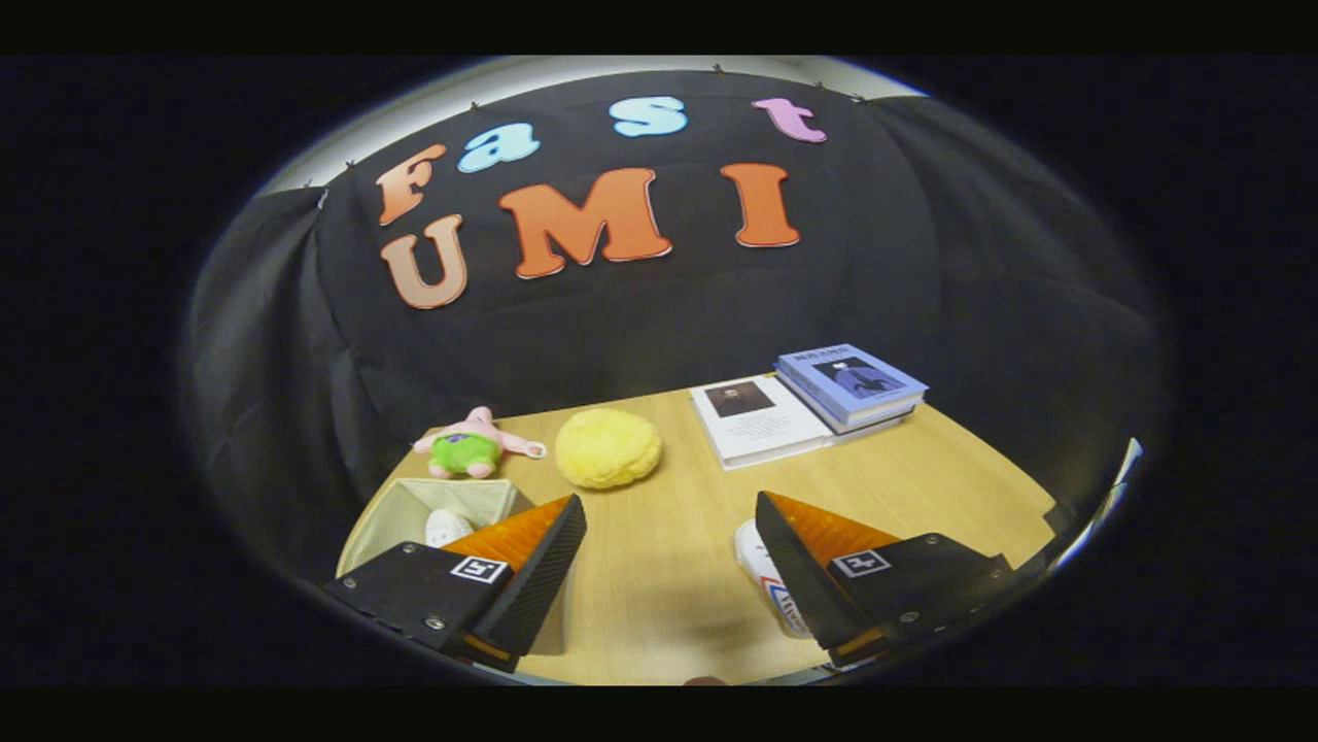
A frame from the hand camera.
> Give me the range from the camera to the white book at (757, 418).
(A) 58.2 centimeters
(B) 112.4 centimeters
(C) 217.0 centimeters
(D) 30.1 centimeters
(A) 58.2 centimeters
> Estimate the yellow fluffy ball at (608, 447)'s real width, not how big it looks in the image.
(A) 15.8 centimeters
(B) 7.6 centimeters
(A) 15.8 centimeters
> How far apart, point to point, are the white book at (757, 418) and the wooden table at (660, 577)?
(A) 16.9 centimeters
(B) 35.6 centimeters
(B) 35.6 centimeters
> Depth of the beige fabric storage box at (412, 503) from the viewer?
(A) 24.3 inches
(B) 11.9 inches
(B) 11.9 inches
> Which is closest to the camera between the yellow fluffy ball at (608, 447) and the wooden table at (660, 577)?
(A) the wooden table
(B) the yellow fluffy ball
(A) the wooden table
